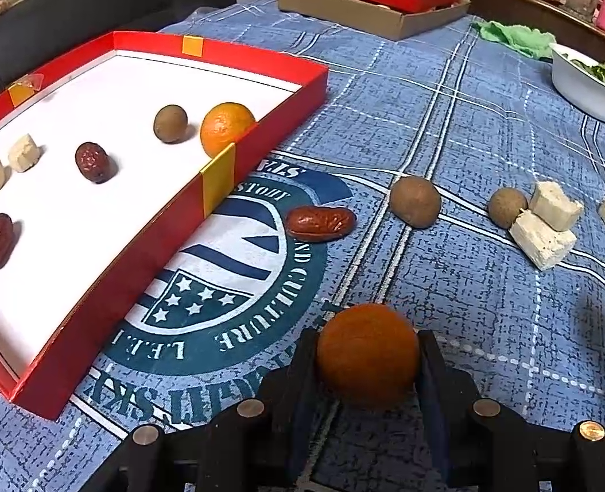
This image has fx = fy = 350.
**Determine whether the spot at (355, 349) is positioned farther from the camera than the spot at (518, 319). Return a boolean.**
false

**depth check: the spot at (593, 274) vs the spot at (517, 16), which is farther**
the spot at (517, 16)

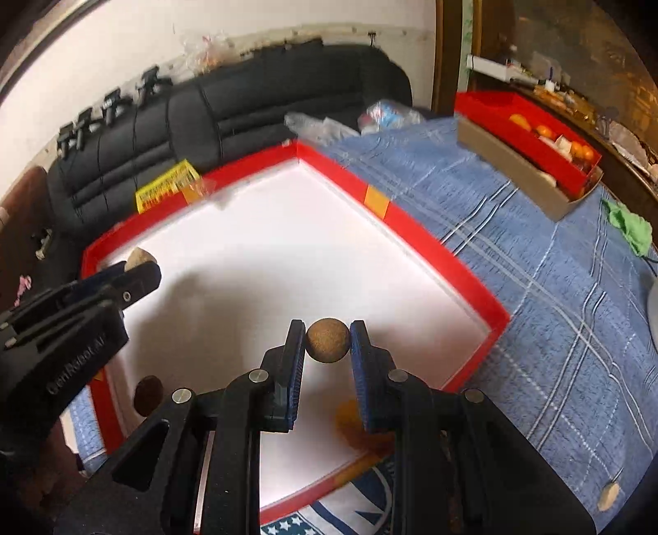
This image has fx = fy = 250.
**Determine whether the spot at (410, 204) is positioned farther from the camera than the spot at (401, 129). Return a boolean.**
false

**depth check: the spot at (413, 347) vs the spot at (351, 194), which is farther**
the spot at (351, 194)

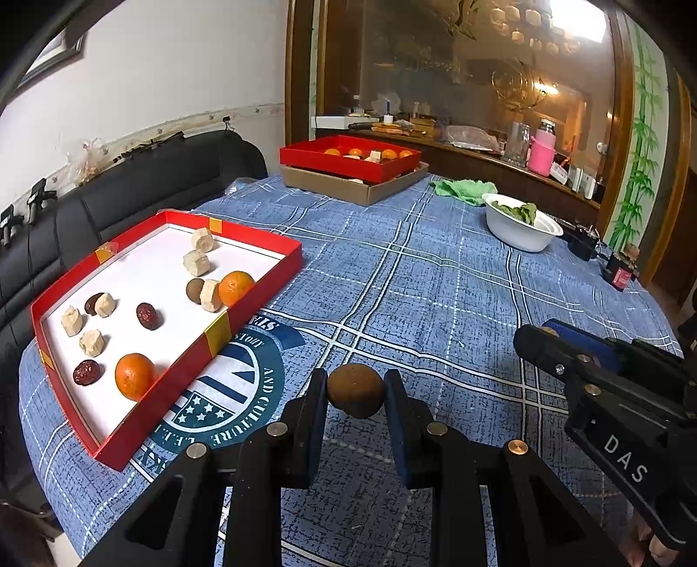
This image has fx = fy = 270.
**Determine whether the spot at (568, 320) is positioned farther from the camera than the spot at (285, 495). Return a boolean.**
true

**depth check: the spot at (130, 329) vs the spot at (160, 222), which is farther**
the spot at (160, 222)

